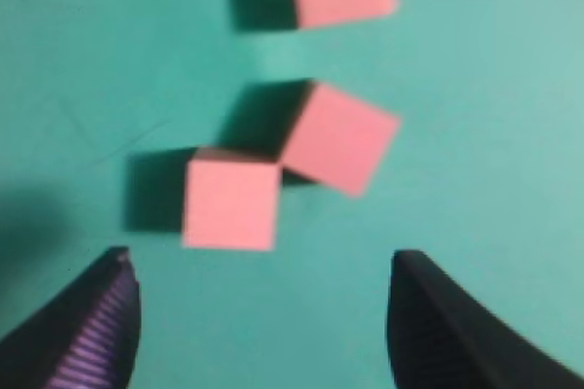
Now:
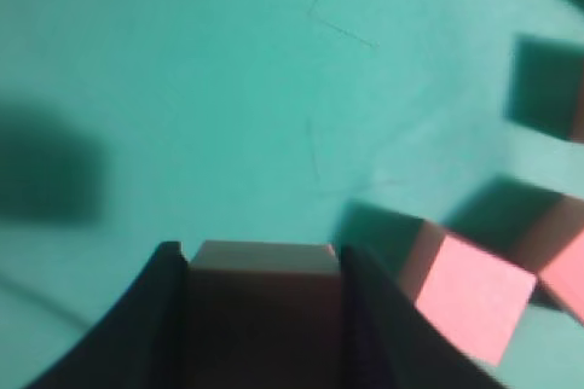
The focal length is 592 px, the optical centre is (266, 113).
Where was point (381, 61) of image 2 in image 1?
[105, 16]
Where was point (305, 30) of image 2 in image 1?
[23, 12]
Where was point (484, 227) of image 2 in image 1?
[252, 134]
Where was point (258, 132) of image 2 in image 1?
[19, 122]
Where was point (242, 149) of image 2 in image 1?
[11, 143]
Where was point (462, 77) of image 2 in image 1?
[183, 5]
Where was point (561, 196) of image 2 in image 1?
[304, 82]
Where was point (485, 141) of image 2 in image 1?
[225, 57]
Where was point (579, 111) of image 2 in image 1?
[292, 0]
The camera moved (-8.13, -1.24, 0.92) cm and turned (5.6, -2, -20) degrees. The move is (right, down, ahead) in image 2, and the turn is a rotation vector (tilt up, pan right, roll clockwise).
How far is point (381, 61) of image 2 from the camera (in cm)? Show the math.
Match in image 1: (105, 16)
Lens distortion: small
Without the rotation = (105, 16) rotated by (-5.6, 2, 20) degrees = (161, 30)
Parallax in x = 161 − 381 = -220 px
Pixels from centre = 161 − 266 = -105 px
Depth = (focal length × move right − pixels from centre × move ahead) ÷ parallax = (592 × (-8.13) − (-105) × 0.92) ÷ (-220) = (-4812.96 − (-96.6)) ÷ (-220) = -4716.36 ÷ (-220) = 21.4 cm
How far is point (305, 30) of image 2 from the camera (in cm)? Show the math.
Match in image 1: (23, 12)
Lens distortion: small
Without the rotation = (23, 12) rotated by (-5.6, 2, 20) degrees = (88, 0)
Parallax in x = 88 − 305 = -217 px
Pixels from centre = 88 − 266 = -178 px
Depth = (focal length × move right − pixels from centre × move ahead) ÷ parallax = (592 × (-8.13) − (-178) × 0.92) ÷ (-217) = (-4812.96 − (-163.76)) ÷ (-217) = -4649.2 ÷ (-217) = 21.4 cm
